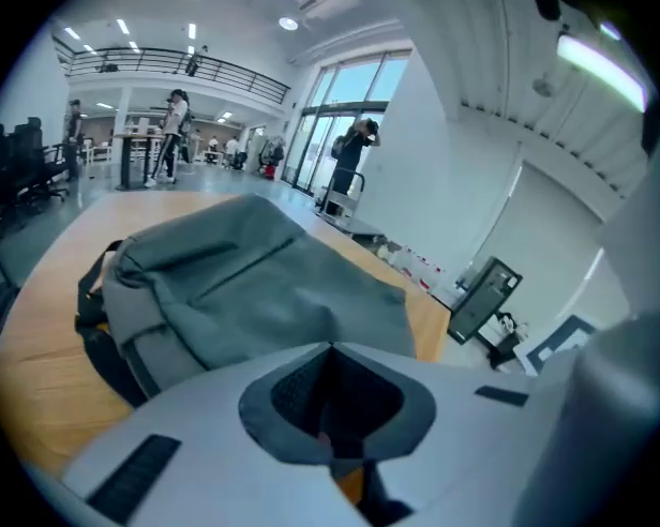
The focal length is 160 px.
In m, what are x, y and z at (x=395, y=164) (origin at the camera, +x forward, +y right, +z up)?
(2.373, 1.122, 1.687)

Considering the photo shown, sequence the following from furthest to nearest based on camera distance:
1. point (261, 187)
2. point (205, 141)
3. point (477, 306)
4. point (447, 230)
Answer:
point (205, 141), point (261, 187), point (447, 230), point (477, 306)

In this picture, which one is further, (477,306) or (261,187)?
(261,187)

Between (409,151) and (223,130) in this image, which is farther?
(223,130)

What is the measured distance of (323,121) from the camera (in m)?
3.68

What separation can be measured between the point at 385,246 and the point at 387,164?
1.48m

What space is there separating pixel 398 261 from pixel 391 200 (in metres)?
1.05

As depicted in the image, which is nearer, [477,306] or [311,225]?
[311,225]

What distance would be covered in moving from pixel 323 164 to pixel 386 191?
2242 millimetres

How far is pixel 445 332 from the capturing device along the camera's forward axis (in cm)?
37.7

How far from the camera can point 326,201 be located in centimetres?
213.1

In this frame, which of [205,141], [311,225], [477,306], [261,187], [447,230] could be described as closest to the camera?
[311,225]

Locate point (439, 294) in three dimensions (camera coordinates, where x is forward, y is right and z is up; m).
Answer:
(2.174, 1.679, -0.472)

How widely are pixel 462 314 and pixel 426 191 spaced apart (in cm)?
181.7

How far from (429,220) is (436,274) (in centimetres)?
83.2

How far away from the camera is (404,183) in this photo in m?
2.34

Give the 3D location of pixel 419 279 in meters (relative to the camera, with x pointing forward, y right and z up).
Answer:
(2.198, 1.318, -0.232)

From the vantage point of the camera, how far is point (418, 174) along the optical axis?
216.0 cm

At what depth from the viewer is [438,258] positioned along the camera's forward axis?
2140mm

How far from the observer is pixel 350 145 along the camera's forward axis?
1.90 meters

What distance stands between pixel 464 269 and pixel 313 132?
16.728ft

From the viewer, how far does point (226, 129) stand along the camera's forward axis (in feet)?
15.77

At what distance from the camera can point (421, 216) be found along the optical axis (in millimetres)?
2247
